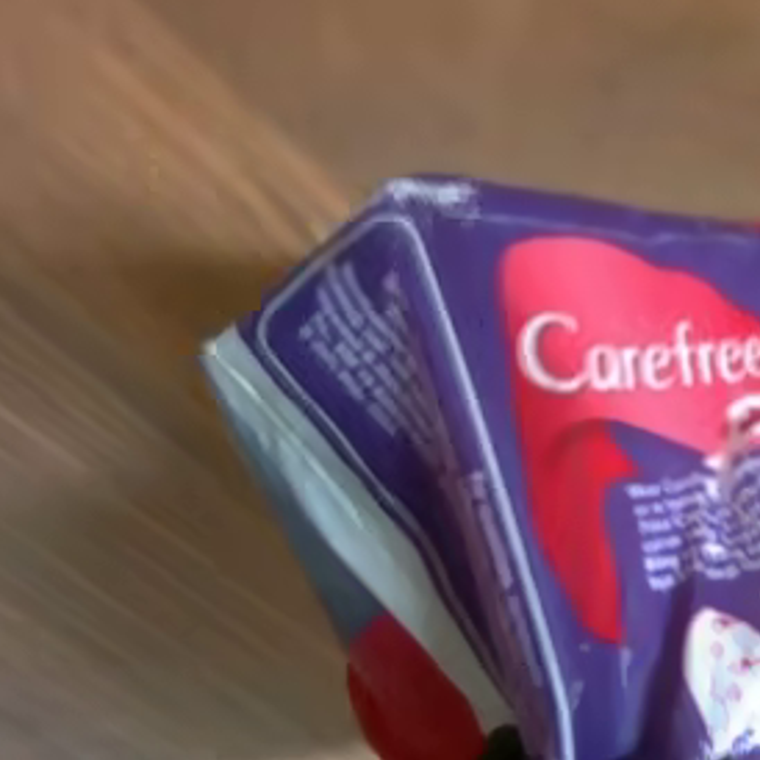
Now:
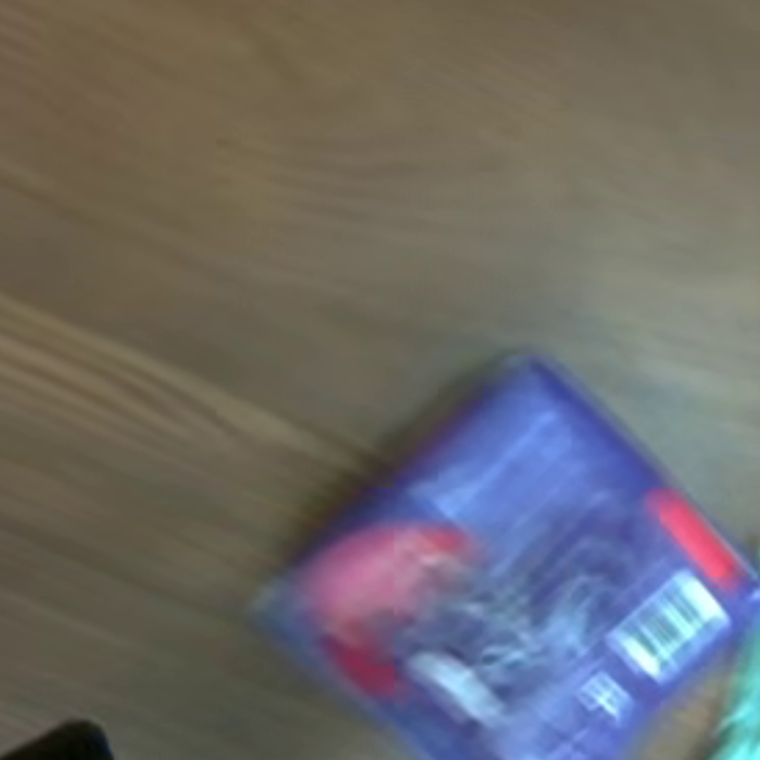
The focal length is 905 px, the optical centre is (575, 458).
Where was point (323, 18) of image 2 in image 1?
out of view
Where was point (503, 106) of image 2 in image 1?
out of view
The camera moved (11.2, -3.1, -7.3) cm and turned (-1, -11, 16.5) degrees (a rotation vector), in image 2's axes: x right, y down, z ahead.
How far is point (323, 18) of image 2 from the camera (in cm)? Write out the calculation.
In image 1: out of view, so can't triangulate
Depth by eye ~ 33.8 cm
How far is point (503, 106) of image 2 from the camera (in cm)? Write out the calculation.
In image 1: out of view, so can't triangulate
Depth by eye ~ 34.8 cm
